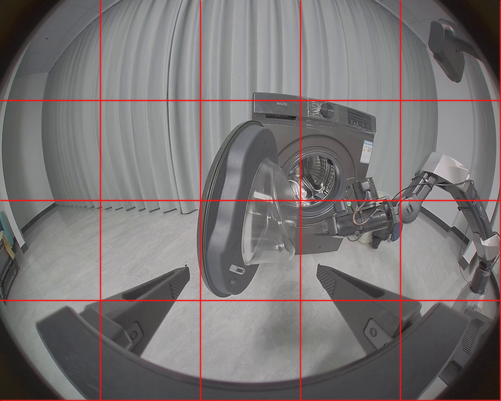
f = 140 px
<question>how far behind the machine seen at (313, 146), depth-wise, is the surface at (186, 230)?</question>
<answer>18.9 inches</answer>
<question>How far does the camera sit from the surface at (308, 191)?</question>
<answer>35.4 inches</answer>
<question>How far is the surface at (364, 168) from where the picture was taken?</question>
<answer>21.2 inches</answer>
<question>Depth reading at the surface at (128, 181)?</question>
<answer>41.0 inches</answer>
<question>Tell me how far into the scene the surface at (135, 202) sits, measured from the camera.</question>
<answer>45.2 inches</answer>
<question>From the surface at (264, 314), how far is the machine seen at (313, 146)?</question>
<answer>29.7 inches</answer>
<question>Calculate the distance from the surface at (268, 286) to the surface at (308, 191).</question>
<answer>25.8 inches</answer>
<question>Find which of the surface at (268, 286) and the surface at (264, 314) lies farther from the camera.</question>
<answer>The surface at (268, 286)</answer>
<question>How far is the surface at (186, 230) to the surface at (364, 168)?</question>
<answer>48.5 inches</answer>
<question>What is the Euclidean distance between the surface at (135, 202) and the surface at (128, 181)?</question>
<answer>9.1 inches</answer>
